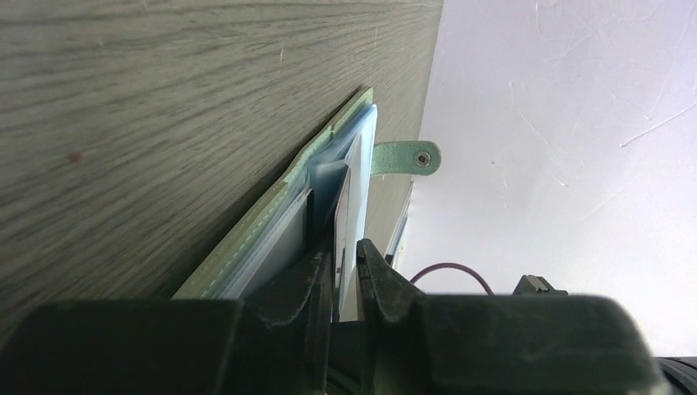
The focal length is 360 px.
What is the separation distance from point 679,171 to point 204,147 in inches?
26.91

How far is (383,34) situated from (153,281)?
0.607ft

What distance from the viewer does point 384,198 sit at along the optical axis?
0.361 meters

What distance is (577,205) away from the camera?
23.15 inches

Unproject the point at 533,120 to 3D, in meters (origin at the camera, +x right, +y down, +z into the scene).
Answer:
(0.288, -0.123, 0.548)

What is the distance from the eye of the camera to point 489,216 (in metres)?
0.647

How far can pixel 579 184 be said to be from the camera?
1.874ft

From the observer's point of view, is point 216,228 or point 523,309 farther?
point 216,228

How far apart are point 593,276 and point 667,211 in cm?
15.9

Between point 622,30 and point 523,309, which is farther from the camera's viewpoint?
point 622,30

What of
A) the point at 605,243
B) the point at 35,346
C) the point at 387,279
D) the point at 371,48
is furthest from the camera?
the point at 605,243

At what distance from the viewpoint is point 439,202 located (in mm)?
664

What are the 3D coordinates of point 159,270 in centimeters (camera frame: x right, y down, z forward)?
(-3.7, 1.4, 6.8)

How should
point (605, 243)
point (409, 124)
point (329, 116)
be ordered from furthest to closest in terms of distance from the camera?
point (605, 243)
point (409, 124)
point (329, 116)

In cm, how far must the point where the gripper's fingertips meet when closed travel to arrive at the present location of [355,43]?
8.7

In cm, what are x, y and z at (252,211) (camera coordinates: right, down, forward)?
(-2.6, 0.3, 9.8)

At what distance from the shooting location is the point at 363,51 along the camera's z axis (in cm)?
17.2

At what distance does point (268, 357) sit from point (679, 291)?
79.7 centimetres

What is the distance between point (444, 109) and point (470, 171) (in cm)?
11.9

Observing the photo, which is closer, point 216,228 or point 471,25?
point 216,228

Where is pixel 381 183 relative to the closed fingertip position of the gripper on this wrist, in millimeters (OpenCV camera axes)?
(33, -32, 176)

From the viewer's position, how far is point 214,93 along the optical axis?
7.2 centimetres

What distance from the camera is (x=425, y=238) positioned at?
0.712 m

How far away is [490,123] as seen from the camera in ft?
1.864

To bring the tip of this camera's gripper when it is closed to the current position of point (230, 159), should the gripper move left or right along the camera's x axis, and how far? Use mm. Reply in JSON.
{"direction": "left", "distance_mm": 25}

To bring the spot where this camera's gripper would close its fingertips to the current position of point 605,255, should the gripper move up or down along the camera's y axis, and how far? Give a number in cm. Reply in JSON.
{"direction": "down", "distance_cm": 7.9}

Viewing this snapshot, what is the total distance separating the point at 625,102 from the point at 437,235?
1.190 ft
